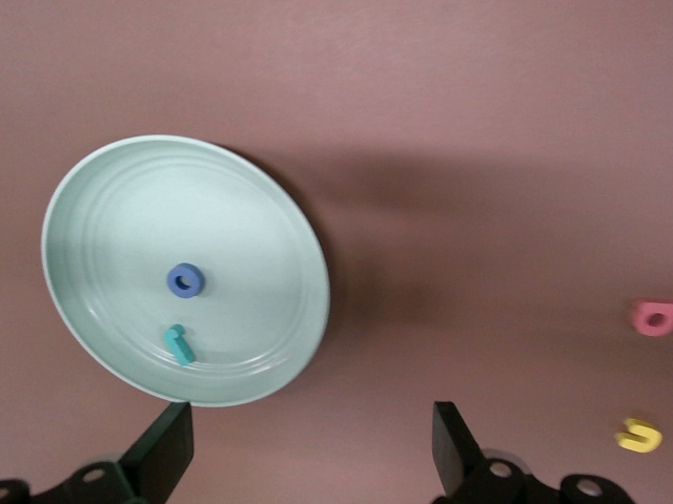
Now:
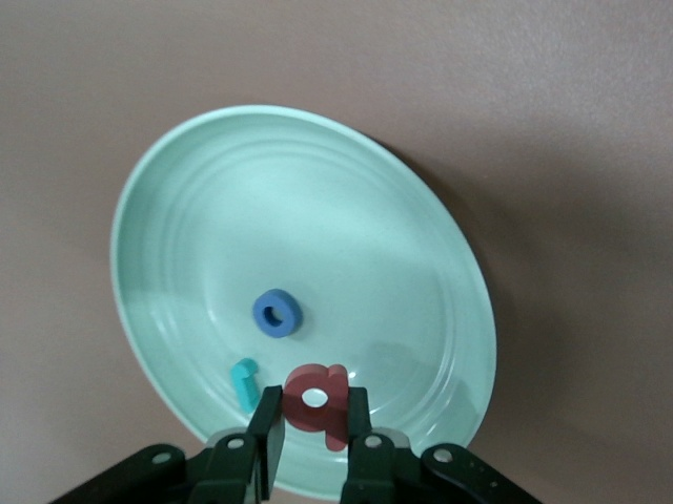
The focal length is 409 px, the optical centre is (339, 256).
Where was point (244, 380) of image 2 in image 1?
[175, 340]
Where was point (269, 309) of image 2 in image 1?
[179, 278]
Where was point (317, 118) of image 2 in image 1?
[172, 137]
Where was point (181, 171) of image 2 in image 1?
[86, 197]
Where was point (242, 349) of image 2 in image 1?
[167, 319]
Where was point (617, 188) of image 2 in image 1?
[359, 140]
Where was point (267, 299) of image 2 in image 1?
[176, 271]
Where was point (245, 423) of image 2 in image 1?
[185, 374]
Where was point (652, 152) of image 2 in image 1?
[367, 117]
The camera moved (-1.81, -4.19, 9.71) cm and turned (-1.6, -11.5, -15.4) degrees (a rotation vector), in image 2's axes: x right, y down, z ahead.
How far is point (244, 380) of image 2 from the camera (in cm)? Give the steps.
Match in image 1: (175, 340)
Lens distortion: small
Corrected for the turn = (175, 340) rotated by (1.6, 11.5, 15.4) degrees = (250, 291)
Shift in y = 291 - 380 = -89 px
Pixels from centre = 291 - 256 = 35 px
Depth = (focal length * move down - pixels from centre * move ahead) / shift = (409 * (-4.19) - 35 * 9.71) / (-89) = (-1713.71 - 339.85) / (-89) = -2053.56 / (-89) = 23.1 cm
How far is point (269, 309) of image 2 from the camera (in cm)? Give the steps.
Match in image 1: (179, 278)
Lens distortion: small
Corrected for the turn = (179, 278) rotated by (1.6, 11.5, 15.4) degrees = (268, 235)
Shift in y = 235 - 309 = -74 px
Pixels from centre = 235 - 256 = -21 px
Depth = (focal length * move down - pixels from centre * move ahead) / shift = (409 * (-4.19) - (-21) * 9.71) / (-74) = (-1713.71 - (-203.91)) / (-74) = -1509.8 / (-74) = 20.4 cm
